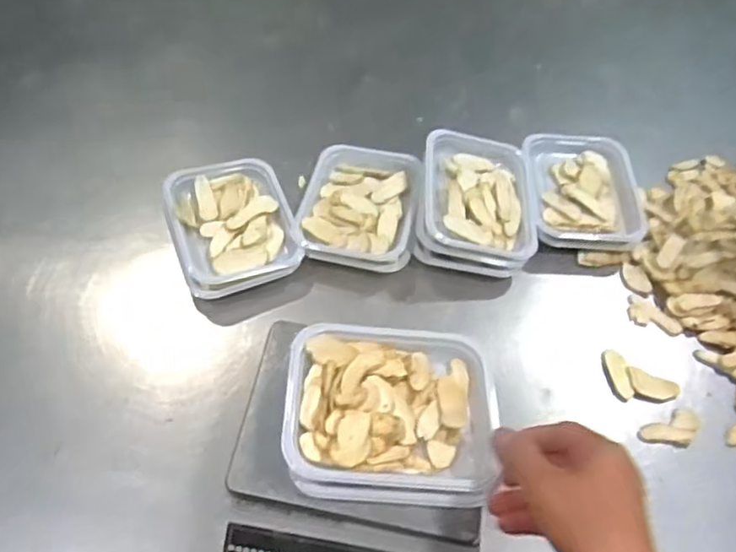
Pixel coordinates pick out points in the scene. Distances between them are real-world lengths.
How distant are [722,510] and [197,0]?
870 mm

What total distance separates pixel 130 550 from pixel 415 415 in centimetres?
27.0

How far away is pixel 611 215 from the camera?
68.5 cm

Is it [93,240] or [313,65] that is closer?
[93,240]

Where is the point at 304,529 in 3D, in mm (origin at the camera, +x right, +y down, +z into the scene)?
(-46, 182, 465)

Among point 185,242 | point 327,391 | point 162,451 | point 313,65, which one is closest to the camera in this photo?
point 327,391

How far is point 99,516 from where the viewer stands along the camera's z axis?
0.536m

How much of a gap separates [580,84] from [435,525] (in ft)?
2.095

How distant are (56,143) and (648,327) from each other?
0.688m

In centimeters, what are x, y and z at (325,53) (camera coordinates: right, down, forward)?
(-5.7, -29.5, 84.4)

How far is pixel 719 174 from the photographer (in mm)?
753

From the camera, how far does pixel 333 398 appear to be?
0.451 metres

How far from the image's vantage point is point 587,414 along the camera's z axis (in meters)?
0.594

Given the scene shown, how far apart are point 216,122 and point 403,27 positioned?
0.941 ft

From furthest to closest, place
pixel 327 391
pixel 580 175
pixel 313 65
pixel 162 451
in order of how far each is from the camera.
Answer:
pixel 313 65, pixel 580 175, pixel 162 451, pixel 327 391

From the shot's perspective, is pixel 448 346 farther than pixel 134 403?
No

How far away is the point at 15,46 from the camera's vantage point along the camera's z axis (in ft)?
2.716

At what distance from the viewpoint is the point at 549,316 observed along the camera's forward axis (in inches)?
25.53

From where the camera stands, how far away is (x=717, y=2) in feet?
3.125

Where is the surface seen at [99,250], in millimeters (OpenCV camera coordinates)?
(-286, -27, 676)

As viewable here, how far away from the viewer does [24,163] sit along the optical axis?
0.726 meters

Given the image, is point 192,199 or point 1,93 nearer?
point 192,199

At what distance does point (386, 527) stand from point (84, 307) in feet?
1.211
